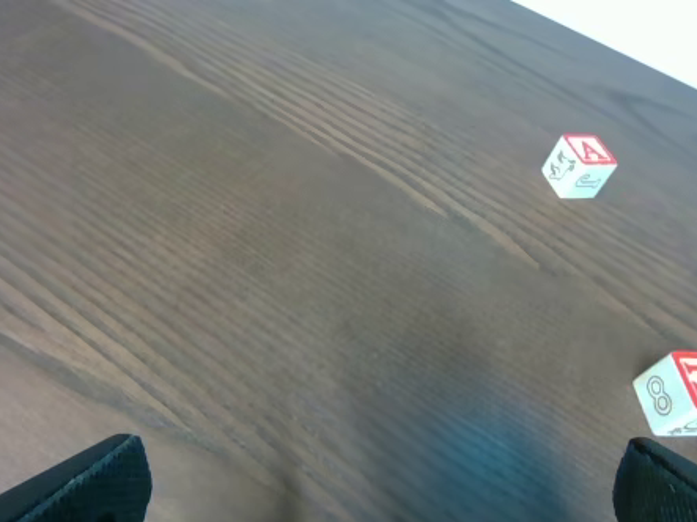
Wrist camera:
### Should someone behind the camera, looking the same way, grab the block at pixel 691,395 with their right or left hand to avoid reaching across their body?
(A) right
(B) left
A

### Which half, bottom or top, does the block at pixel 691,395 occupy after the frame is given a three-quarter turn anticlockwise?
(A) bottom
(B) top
A

